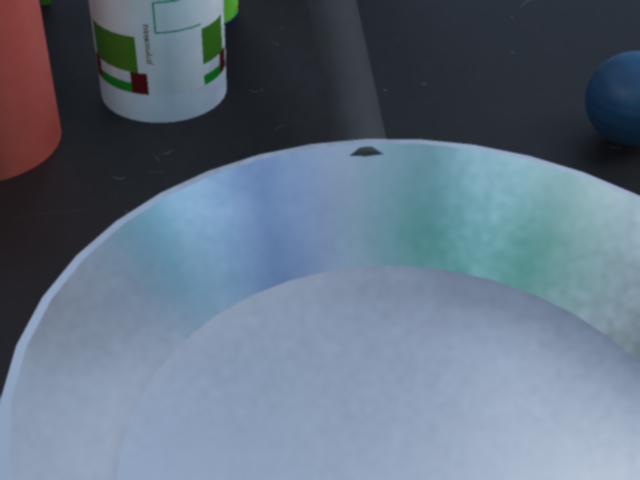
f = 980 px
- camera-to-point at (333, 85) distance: 39.7 centimetres
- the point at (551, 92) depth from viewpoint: 49.1 centimetres
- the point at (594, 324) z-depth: 35.6 centimetres
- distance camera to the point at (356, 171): 37.2 centimetres
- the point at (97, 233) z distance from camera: 39.6 centimetres
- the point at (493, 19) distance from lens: 55.1 centimetres
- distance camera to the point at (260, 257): 36.4 centimetres
